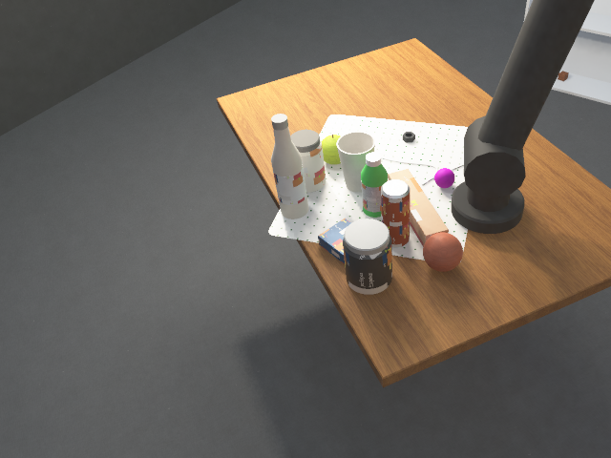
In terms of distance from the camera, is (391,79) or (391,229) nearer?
(391,229)

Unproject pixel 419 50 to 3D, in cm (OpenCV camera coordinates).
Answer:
(32.8, -51.5, 170.1)

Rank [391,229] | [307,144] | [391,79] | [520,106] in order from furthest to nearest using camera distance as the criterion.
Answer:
[391,79]
[307,144]
[391,229]
[520,106]

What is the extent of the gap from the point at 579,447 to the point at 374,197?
36.32 inches

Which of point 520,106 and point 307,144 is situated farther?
point 307,144

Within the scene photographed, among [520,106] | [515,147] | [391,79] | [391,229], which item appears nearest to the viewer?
[520,106]

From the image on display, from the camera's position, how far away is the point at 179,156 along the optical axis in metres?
2.668

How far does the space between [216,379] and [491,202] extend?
3.466 ft

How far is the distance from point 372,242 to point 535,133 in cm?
60.3

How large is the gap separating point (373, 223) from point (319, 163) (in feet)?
0.878

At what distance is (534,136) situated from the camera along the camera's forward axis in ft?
4.440

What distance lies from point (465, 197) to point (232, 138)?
171.1 centimetres

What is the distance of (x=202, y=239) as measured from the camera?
2.264 m

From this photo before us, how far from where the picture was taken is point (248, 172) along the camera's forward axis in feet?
8.303

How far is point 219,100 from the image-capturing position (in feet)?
5.320

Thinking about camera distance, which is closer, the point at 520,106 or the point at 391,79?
the point at 520,106

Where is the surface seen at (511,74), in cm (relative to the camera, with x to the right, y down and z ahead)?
(33.4, -25.0, 95.7)

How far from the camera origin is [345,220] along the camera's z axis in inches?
46.67

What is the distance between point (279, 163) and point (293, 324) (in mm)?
890

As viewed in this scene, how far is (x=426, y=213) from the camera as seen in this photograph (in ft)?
3.783

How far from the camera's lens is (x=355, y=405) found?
5.549ft

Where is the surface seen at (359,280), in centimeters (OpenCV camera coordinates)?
(9.5, 9.0, 104.8)

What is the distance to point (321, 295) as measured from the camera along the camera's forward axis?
1999 millimetres
